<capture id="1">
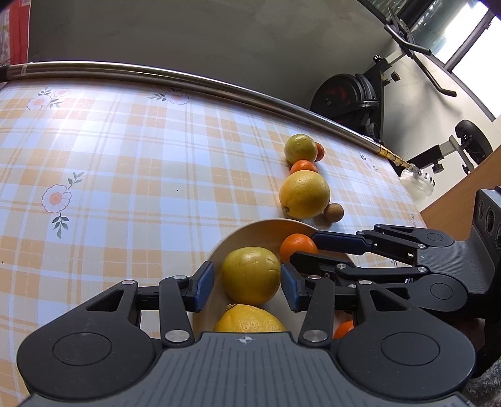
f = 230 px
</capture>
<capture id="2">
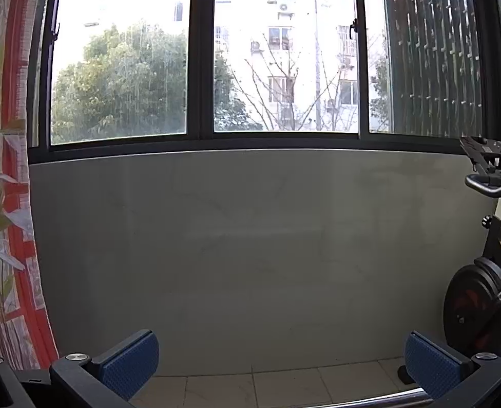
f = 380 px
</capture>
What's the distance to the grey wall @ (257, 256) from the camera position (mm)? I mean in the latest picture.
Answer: 1574 mm
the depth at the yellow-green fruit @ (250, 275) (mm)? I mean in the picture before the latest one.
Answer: 158 mm
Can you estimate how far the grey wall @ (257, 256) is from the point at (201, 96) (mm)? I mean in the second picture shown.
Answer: 731 mm
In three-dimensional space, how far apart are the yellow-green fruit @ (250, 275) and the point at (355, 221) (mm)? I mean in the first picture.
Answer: 242 mm
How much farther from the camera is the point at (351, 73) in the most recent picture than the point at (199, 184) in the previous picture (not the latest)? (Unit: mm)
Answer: 1435 mm
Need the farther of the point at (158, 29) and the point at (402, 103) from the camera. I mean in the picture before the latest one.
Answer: The point at (402, 103)
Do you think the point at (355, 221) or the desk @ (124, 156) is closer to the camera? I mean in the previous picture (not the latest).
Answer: The desk @ (124, 156)
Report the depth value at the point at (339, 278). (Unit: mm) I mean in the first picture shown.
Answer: 154 mm
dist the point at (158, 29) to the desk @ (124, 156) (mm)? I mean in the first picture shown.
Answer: 1183 mm
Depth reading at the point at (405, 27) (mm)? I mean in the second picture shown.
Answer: 1704 mm
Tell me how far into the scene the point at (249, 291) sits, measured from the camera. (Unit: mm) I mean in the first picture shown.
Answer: 157 mm
